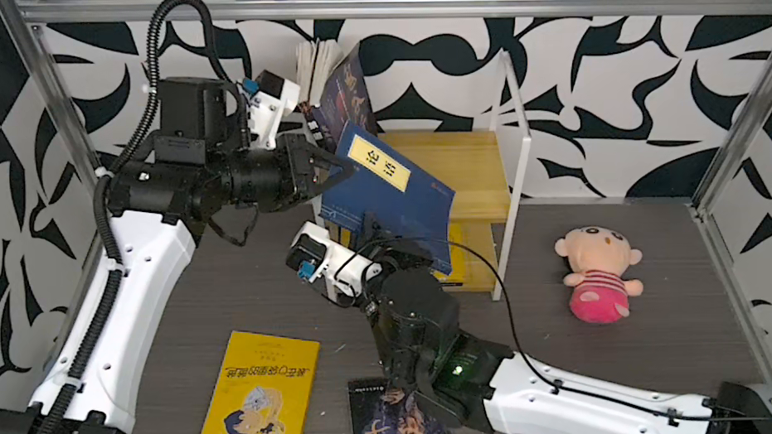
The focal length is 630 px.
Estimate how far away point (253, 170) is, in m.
0.650
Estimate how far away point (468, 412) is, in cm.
59.4
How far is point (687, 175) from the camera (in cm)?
124.2
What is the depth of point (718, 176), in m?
1.213
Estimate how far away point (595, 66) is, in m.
1.075
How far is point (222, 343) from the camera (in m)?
1.005
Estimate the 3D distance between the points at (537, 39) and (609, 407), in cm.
71.3
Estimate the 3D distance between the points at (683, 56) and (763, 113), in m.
0.191
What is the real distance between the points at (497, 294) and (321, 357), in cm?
31.6
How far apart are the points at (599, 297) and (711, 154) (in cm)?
42.6
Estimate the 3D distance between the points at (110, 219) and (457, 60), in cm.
70.7
